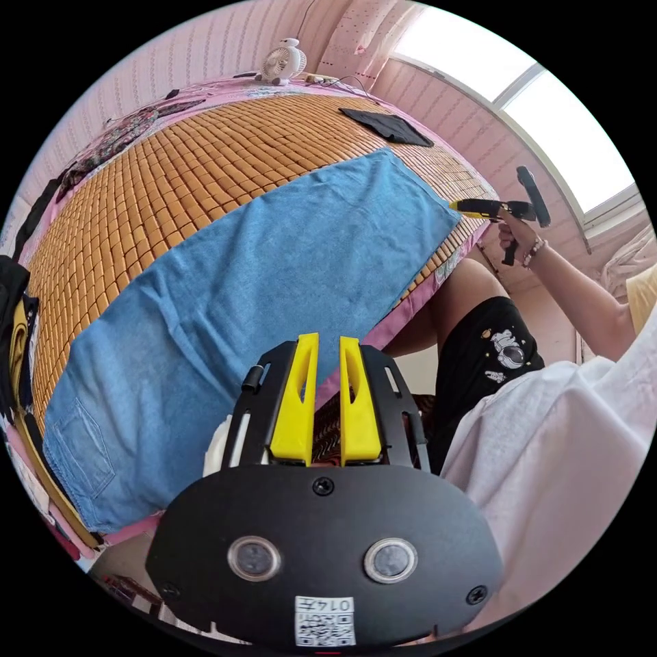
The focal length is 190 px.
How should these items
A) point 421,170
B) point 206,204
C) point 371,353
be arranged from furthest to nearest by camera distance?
1. point 421,170
2. point 206,204
3. point 371,353

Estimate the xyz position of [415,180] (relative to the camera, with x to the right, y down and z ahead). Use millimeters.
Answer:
(203, -376, 356)

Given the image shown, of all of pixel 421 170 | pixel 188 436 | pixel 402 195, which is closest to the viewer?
pixel 188 436

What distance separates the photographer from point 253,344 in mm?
201

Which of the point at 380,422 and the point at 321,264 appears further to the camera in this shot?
the point at 321,264

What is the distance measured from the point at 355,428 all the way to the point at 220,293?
210 millimetres

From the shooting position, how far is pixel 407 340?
544mm

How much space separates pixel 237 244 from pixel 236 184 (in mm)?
158

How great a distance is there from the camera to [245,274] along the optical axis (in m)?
0.21

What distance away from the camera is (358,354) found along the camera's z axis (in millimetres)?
106

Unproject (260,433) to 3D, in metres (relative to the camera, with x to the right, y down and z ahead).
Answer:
(-0.027, 0.037, 0.064)

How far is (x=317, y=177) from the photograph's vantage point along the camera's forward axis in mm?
283

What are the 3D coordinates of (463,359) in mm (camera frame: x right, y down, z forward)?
(222, 43, 279)

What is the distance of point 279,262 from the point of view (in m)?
0.23

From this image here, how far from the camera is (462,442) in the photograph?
0.657 feet

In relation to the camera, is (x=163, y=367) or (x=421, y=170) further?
(x=421, y=170)

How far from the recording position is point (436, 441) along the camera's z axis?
0.25 m

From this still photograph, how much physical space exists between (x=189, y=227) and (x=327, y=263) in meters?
0.22

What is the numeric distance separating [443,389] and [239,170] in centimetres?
55.7

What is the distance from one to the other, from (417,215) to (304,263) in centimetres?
26.7

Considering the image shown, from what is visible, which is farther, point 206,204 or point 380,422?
point 206,204

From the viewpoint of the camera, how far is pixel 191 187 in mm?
231

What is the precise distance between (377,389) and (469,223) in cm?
58.4
